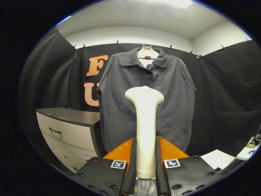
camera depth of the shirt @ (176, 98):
34.9 centimeters
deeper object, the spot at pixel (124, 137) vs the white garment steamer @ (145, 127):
The spot at pixel (124, 137)
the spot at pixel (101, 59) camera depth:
104.0 centimeters
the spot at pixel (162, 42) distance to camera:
163.0 centimeters
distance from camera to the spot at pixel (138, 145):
11.4 centimeters
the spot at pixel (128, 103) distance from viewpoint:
35.0 centimeters
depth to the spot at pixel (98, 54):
106.0 centimeters
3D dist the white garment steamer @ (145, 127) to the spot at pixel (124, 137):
22.8 centimeters
